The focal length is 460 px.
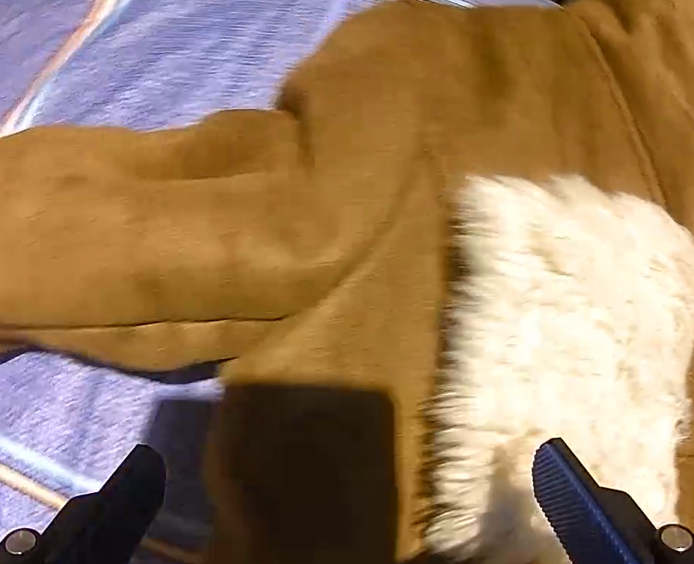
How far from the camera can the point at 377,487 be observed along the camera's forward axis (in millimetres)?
132

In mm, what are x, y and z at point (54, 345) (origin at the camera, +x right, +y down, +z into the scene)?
(-106, 21, 141)

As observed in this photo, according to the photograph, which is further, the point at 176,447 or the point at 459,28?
the point at 459,28

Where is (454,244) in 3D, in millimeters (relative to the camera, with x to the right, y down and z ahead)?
(35, -13, 148)

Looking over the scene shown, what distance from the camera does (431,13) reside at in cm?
20.6

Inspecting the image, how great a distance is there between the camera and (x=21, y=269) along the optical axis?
0.12 metres

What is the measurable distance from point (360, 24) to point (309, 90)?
0.06 m

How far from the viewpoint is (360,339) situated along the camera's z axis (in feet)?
0.45

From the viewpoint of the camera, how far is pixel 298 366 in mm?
136

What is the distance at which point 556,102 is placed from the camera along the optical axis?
7.22 inches

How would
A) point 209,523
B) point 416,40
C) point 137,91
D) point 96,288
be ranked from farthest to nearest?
point 137,91, point 416,40, point 209,523, point 96,288

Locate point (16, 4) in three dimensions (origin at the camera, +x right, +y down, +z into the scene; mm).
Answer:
(-273, -237, 254)

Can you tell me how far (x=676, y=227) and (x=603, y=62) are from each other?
0.10 metres

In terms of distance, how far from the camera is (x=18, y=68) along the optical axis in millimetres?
231

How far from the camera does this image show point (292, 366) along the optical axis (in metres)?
0.14

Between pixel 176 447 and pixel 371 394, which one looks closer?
pixel 371 394

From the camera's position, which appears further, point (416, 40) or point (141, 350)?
point (416, 40)

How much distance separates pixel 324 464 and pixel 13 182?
143 mm

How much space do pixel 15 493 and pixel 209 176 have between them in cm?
16.6

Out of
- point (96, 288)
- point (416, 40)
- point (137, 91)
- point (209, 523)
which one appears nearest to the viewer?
point (96, 288)

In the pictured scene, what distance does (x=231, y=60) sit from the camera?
23.1 cm

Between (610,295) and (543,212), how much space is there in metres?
0.04

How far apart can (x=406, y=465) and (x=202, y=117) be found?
190 mm
